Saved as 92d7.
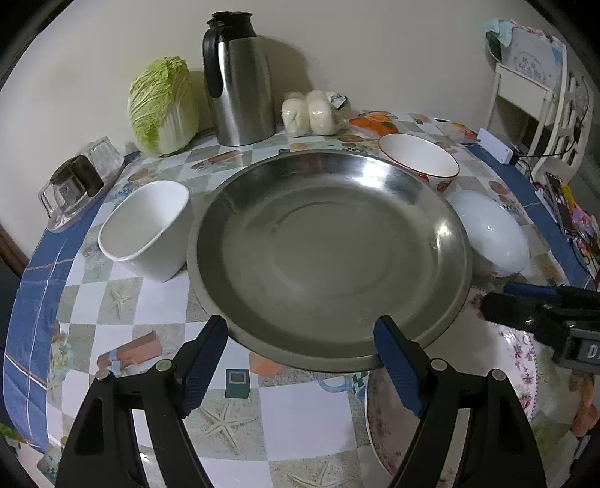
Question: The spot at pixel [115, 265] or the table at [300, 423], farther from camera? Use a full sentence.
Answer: Comparing the spot at pixel [115, 265] with the table at [300, 423], the object at greater depth is the spot at pixel [115, 265].

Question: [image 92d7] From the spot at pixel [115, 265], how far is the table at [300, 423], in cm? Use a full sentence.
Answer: The estimated distance from the table at [300, 423] to the spot at pixel [115, 265] is 28.5 cm.

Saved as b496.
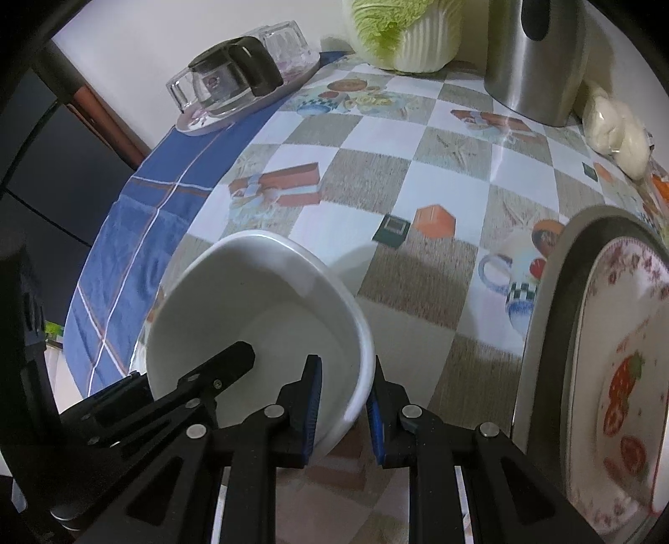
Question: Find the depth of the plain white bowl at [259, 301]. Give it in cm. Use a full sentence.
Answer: Seen from the camera, the plain white bowl at [259, 301] lies at a depth of 15.8 cm.

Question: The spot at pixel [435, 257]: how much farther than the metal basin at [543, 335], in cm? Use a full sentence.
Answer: From the viewpoint, the spot at pixel [435, 257] is farther than the metal basin at [543, 335] by approximately 8.5 cm.

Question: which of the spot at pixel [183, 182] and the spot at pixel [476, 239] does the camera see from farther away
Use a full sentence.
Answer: Between the spot at pixel [183, 182] and the spot at pixel [476, 239], the object deeper in the scene is the spot at pixel [183, 182].

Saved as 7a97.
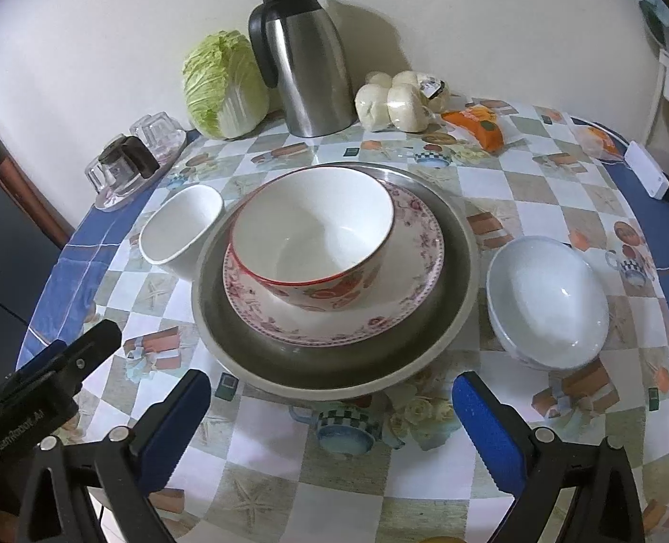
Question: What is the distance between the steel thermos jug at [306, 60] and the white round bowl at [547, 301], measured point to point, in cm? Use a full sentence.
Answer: distance from the steel thermos jug at [306, 60] to the white round bowl at [547, 301] is roughly 43.2 cm

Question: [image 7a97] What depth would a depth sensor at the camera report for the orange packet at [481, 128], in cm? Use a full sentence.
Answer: From where the picture was taken, the orange packet at [481, 128] is about 33.9 cm away.

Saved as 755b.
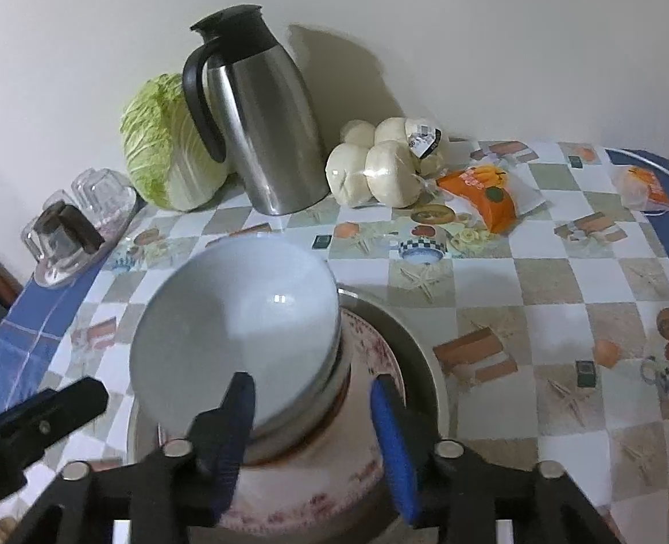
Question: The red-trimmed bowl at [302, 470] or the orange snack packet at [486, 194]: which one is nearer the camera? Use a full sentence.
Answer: Of the red-trimmed bowl at [302, 470] and the orange snack packet at [486, 194], the camera is closer to the red-trimmed bowl.

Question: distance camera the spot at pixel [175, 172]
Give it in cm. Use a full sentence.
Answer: Along the camera's viewing axis, the spot at pixel [175, 172] is 44.9 cm out.

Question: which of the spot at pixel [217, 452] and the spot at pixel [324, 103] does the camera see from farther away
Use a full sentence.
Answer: For the spot at pixel [217, 452] versus the spot at pixel [324, 103], the deeper object is the spot at pixel [324, 103].

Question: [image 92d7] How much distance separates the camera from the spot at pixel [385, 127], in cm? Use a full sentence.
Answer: The camera is separated from the spot at pixel [385, 127] by 35.5 cm.

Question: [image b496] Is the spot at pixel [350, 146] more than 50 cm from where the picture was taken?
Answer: No.

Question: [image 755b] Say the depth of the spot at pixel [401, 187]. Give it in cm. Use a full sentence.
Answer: Seen from the camera, the spot at pixel [401, 187] lies at a depth of 38.9 cm.

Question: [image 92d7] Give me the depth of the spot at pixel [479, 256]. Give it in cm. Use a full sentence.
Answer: The photo places the spot at pixel [479, 256] at a depth of 15.7 cm.

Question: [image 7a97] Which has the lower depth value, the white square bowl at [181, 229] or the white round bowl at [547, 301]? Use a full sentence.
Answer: Comparing the white square bowl at [181, 229] and the white round bowl at [547, 301], the smaller distance from the camera belongs to the white round bowl.

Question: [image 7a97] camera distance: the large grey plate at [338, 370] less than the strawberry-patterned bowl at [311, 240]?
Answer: Yes.

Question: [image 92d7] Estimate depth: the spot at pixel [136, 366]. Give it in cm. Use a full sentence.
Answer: Seen from the camera, the spot at pixel [136, 366] lies at a depth of 16.1 cm.

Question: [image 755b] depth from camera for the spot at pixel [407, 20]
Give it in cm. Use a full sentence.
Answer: The spot at pixel [407, 20] lies at roughly 37.8 cm from the camera.

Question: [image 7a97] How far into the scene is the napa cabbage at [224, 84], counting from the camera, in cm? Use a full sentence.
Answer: Relative to the camera, the napa cabbage at [224, 84] sits at a depth of 38.7 cm.

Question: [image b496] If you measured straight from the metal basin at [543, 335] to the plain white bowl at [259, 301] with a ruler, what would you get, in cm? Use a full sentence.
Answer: Measured in 3D, the distance from the metal basin at [543, 335] to the plain white bowl at [259, 301] is 15.4 cm.

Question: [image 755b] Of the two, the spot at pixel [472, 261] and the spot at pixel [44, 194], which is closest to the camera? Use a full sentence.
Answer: Weighing the spot at pixel [472, 261] against the spot at pixel [44, 194] for camera distance, the nearer is the spot at pixel [472, 261].

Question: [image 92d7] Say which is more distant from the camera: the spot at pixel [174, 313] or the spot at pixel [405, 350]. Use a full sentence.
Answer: Given the spot at pixel [174, 313] and the spot at pixel [405, 350], the farther one from the lens is the spot at pixel [174, 313].

